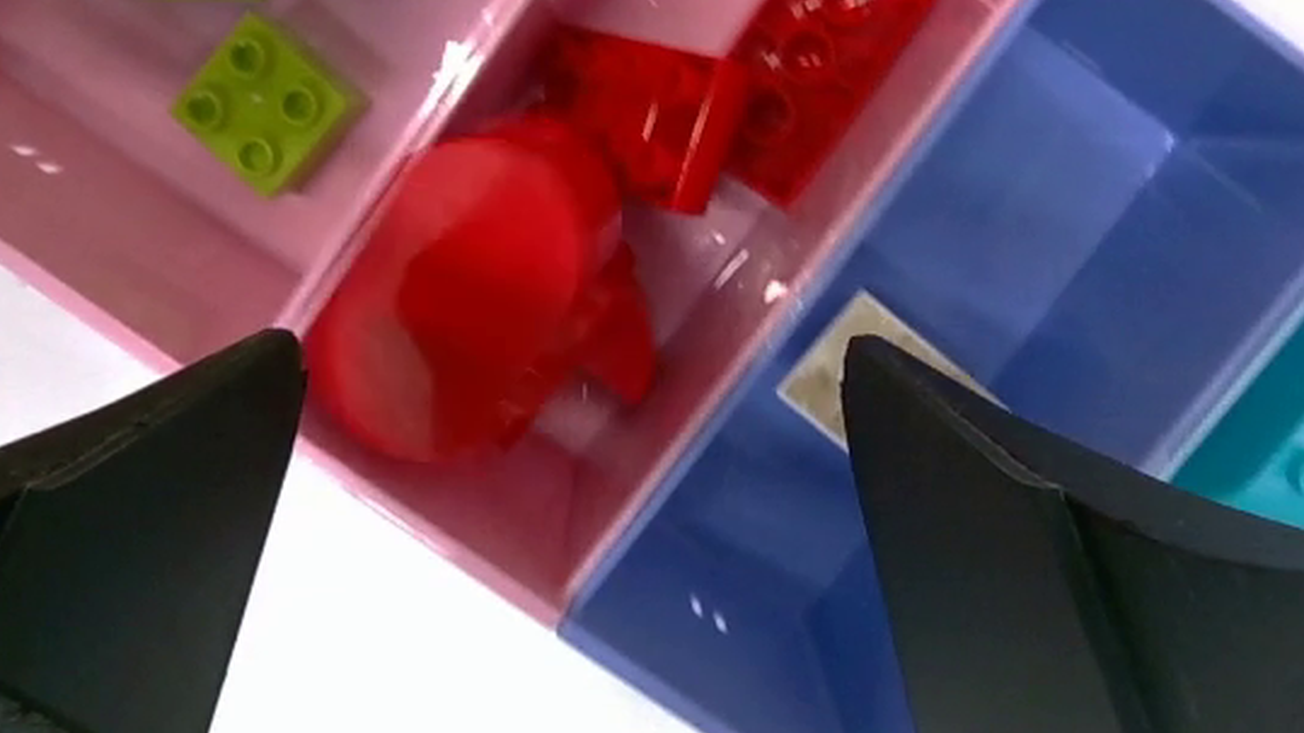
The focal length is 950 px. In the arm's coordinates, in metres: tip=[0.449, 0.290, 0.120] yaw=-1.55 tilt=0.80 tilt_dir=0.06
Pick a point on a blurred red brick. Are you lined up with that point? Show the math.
Blurred red brick: pixel (477, 289)
Going straight down, the gripper lands at: (576, 332)
Gap right in the picture ≈ -0.017 m
Gap up in the picture ≈ 0.007 m
Picture right, in the arm's axes = (cos(yaw), sin(yaw)) = (cos(-1.55), sin(-1.55)) = (0.021, -1.000)
Picture up, in the arm's axes = (-sin(yaw), cos(yaw)) = (1.000, 0.021)
Move = gap right × picture right + gap up × picture up = -0.017 × (0.021, -1.000) + 0.007 × (1.000, 0.021) = (0.007, 0.017) m
Target = tip + move = (0.449, 0.290) + (0.007, 0.017) = (0.456, 0.307) m
Length of the move = √(0.007² + 0.017²) = 0.018 m
Lined up (within 0.02 m)? 0.018 < 0.02, so yes
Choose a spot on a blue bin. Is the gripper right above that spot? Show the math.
Blue bin: pixel (1068, 216)
Going straight down, the gripper lands at: (576, 332)
Gap right in the picture ≈ 0.119 m
Gap up in the picture ≈ 0.017 m
Picture right, in the arm's axes = (cos(yaw), sin(yaw)) = (cos(-1.55), sin(-1.55)) = (0.021, -1.000)
Picture up, in the arm's axes = (-sin(yaw), cos(yaw)) = (1.000, 0.021)
Move = gap right × picture right + gap up × picture up = 0.119 × (0.021, -1.000) + 0.017 × (1.000, 0.021) = (0.019, -0.119) m
Target = tip + move = (0.449, 0.290) + (0.019, -0.119) = (0.468, 0.171) m
Length of the move = √(0.019² + (-0.119)²) = 0.121 m
Lined up (within 0.02 m)? 0.121 ≥ 0.02, so no
